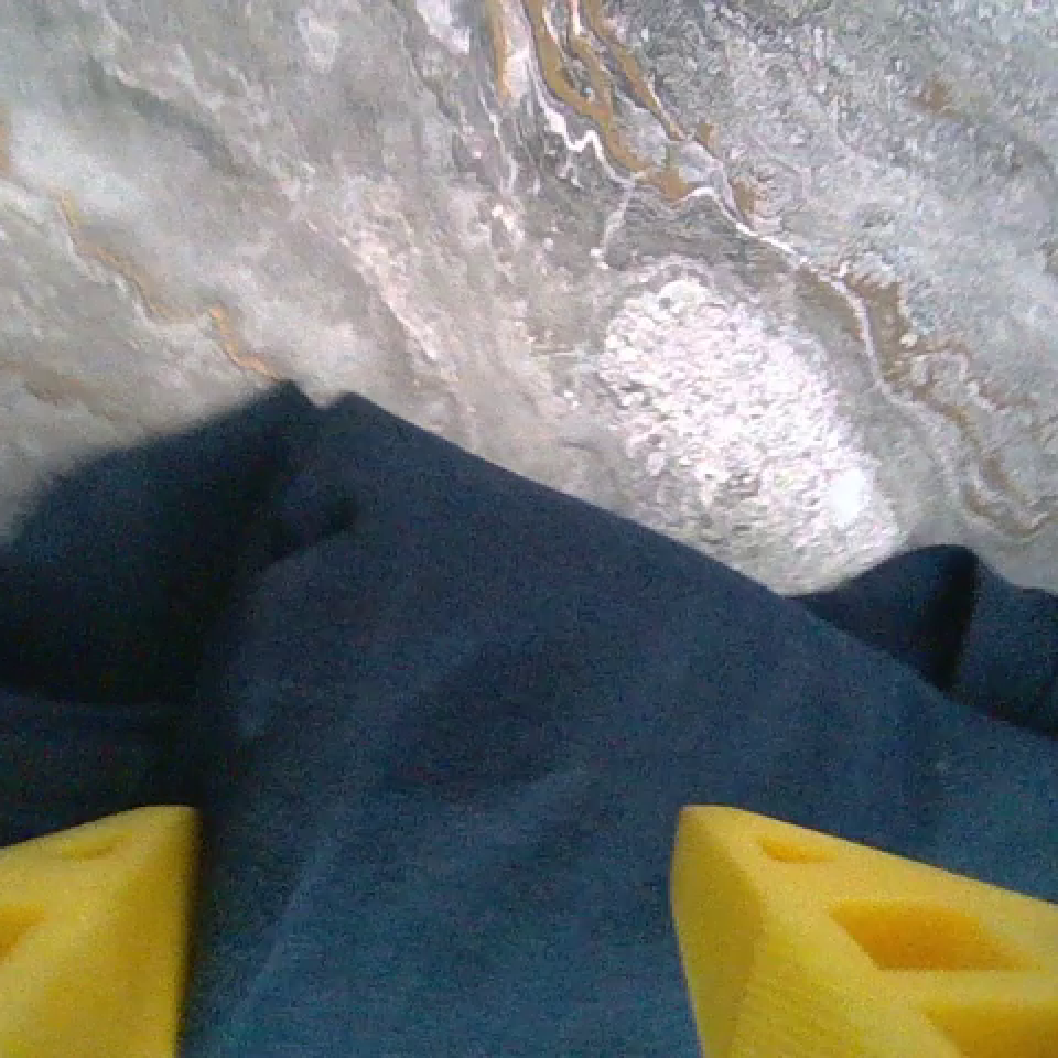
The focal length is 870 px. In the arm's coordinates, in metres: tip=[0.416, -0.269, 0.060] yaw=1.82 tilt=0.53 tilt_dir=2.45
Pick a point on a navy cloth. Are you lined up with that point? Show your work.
Navy cloth: pixel (441, 693)
Where the gripper would land: (376, 789)
Error right in the picture ≈ 0.010 m
Error up in the picture ≈ 0.011 m
Picture right, in the arm's axes = (cos(yaw), sin(yaw)) = (cos(1.82), sin(1.82)) = (-0.247, 0.969)
Picture up, in the arm's axes = (-sin(yaw), cos(yaw)) = (-0.969, -0.247)
Move = error right × picture right + error up × picture up = 0.010 × (-0.247, 0.969) + 0.011 × (-0.969, -0.247) = (-0.013, 0.007) m
New position = tip + move = (0.416, -0.269) + (-0.013, 0.007) = (0.403, -0.262) m
Length of the move = √((-0.013)² + 0.007²) = 0.015 m
Lined up (within 0.02 m)? 0.015 < 0.02, so yes
